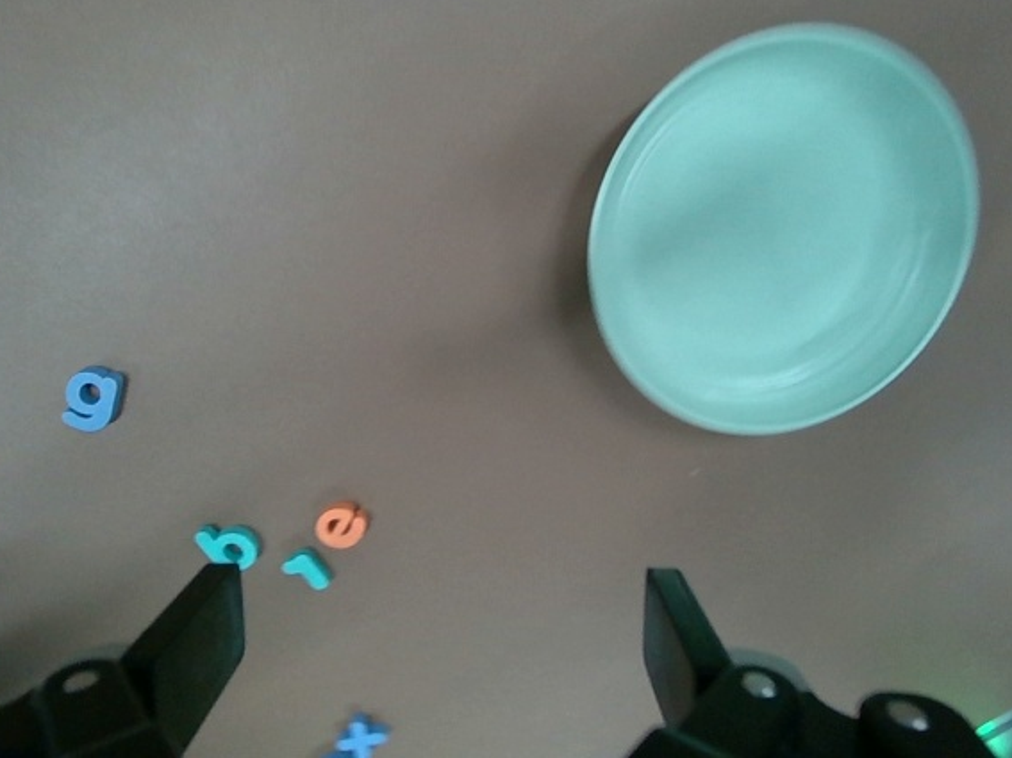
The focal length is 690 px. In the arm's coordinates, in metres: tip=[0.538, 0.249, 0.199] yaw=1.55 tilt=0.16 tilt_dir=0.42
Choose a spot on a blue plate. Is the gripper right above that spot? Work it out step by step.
Blue plate: pixel (782, 230)
Going straight down, the gripper lands at: (443, 346)
Gap right in the picture ≈ 0.177 m
Gap up in the picture ≈ 0.057 m
Picture right, in the arm's axes = (cos(yaw), sin(yaw)) = (cos(1.55), sin(1.55)) = (0.021, 1.000)
Picture up, in the arm's axes = (-sin(yaw), cos(yaw)) = (-1.000, 0.021)
Move = gap right * picture right + gap up * picture up = 0.177 * (0.021, 1.000) + 0.057 * (-1.000, 0.021) = (-0.053, 0.178) m
New position = tip + move = (0.538, 0.249) + (-0.053, 0.178) = (0.485, 0.427) m
Distance to move = sqrt((-0.053)^2 + 0.178^2) = 0.186 m
Lined up (within 0.02 m)? 0.186 >= 0.02, so no
